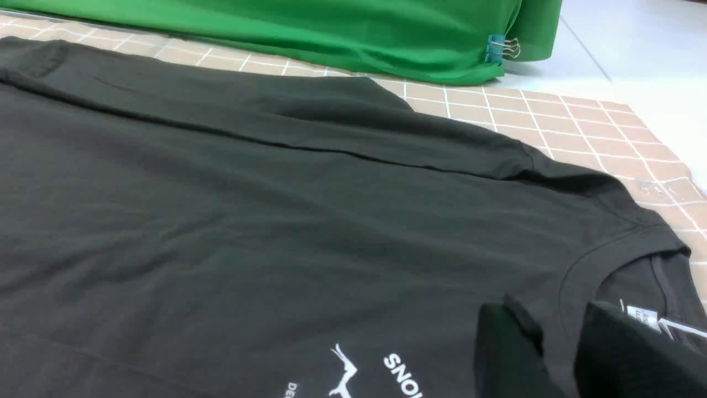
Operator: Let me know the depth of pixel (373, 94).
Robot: approx. 21.2 in
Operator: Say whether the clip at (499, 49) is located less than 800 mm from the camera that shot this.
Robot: yes
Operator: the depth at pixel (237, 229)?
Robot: approx. 14.0 in
